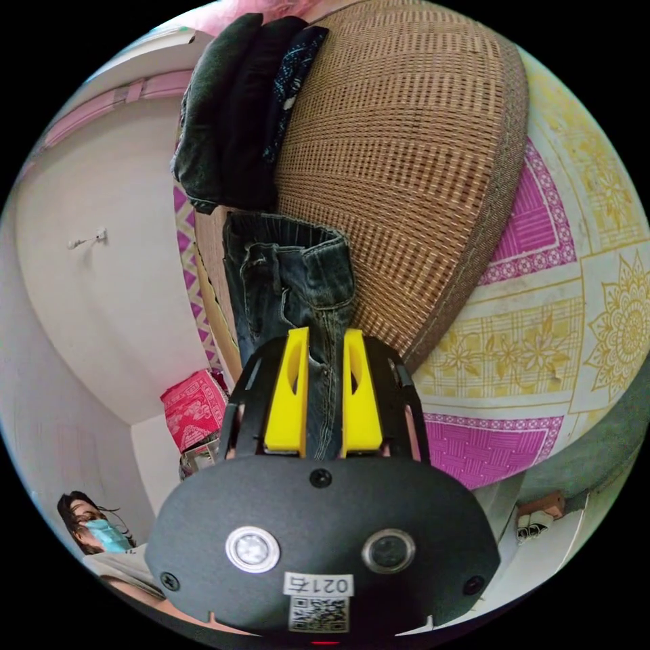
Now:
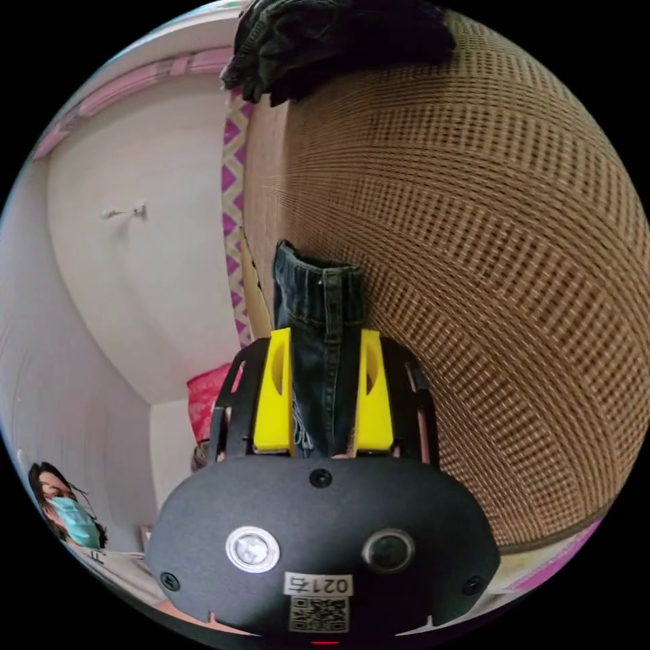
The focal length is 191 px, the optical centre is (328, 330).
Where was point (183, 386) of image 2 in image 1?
[158, 401]
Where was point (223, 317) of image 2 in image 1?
[186, 328]
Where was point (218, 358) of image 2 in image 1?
[186, 369]
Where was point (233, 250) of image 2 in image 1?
[190, 265]
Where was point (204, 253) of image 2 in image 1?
[163, 271]
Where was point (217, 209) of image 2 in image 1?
[172, 229]
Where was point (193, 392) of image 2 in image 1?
[169, 405]
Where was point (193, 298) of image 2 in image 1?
[157, 314]
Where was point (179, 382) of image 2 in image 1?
[154, 398]
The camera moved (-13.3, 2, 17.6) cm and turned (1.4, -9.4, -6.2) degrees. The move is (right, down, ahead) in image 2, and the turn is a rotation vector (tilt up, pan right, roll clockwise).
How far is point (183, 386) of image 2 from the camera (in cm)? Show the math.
Same point in image 1: (158, 401)
Lens distortion: too large to triangulate
Depth by eye ~ 249.1 cm
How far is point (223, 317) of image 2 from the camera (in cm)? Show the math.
Same point in image 1: (186, 328)
Lens distortion: too large to triangulate
Depth by eye ~ 203.0 cm
